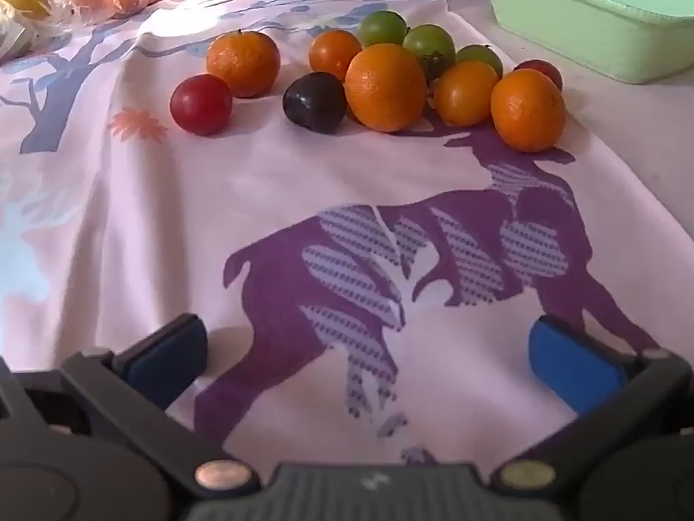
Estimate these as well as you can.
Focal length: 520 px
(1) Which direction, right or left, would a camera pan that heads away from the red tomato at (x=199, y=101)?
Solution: Right
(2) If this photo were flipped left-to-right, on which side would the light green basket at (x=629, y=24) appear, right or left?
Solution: Left
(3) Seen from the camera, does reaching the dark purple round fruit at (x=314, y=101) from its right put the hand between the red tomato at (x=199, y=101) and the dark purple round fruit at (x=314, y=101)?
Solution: No
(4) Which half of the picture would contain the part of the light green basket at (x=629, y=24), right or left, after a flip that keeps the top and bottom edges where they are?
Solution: Left
